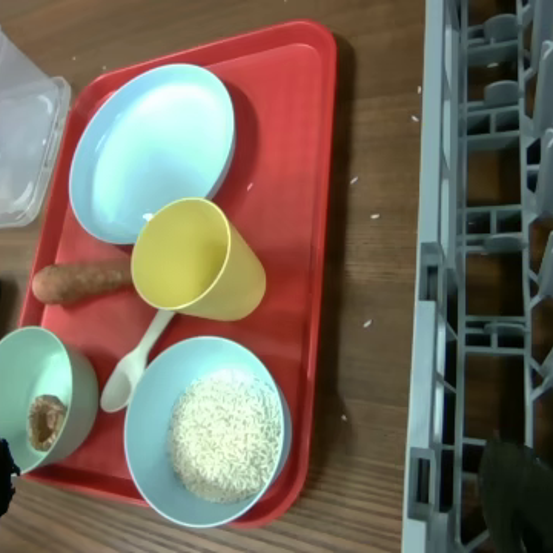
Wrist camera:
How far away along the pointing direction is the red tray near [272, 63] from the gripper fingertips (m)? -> 0.416 m.
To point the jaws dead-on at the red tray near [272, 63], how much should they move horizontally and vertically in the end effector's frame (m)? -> 0.025 m right, 0.059 m up.
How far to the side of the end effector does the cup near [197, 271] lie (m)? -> 0.035 m left.
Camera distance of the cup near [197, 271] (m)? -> 0.373 m.
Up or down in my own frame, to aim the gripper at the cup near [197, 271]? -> Down.
